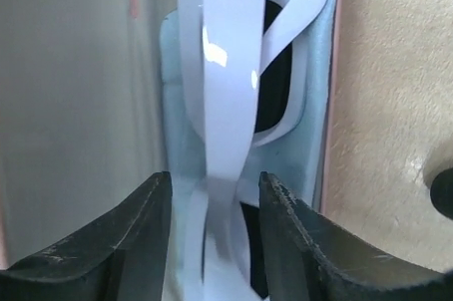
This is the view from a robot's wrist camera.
Does the hand's line of travel pass the light blue cloth at pixel <288, 156> at a distance of 10 millimetres or less? (Y/N)
N

How far is it, along the gripper's heading, from the fingertips to the light blue cloth at pixel <288, 156> in mm?
About 15 millimetres, forward only.

